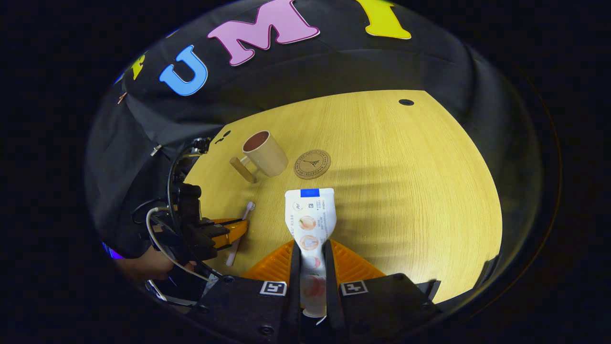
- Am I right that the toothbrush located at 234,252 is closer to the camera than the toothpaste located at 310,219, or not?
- nope
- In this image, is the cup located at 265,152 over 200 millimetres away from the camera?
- yep
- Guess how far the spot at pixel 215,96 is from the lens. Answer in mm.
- about 606 millimetres
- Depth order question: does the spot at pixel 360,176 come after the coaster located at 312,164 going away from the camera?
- nope
